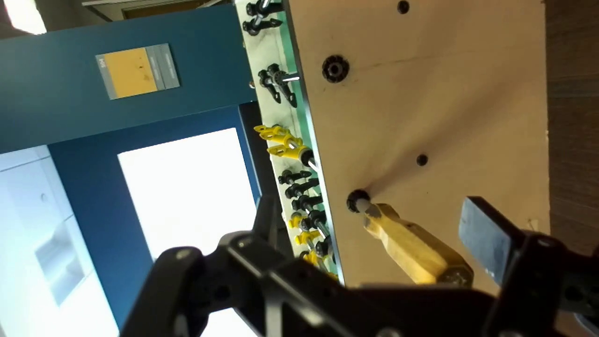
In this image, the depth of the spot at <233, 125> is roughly 3393 millimetres.
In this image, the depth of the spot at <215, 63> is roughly 1814 millimetres.
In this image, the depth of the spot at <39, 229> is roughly 2785 millimetres.
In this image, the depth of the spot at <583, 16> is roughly 883 millimetres.
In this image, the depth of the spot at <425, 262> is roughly 232 millimetres.
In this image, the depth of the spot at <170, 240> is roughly 3634 millimetres.
